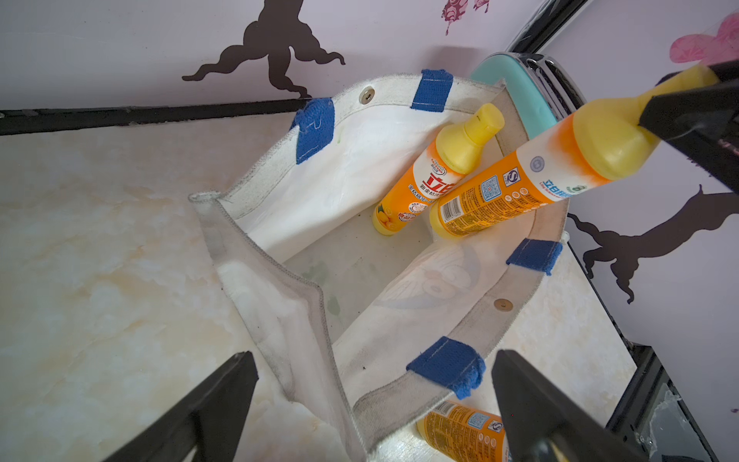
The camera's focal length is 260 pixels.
the orange dish soap bottle at column 447, row 161 width, estimated ... 50 mm
lens-to-orange dish soap bottle at column 447, row 161 distance ... 269 mm
nearer of the bag and the tall orange plastic dish-soap bottle at column 596, row 148 ... the tall orange plastic dish-soap bottle
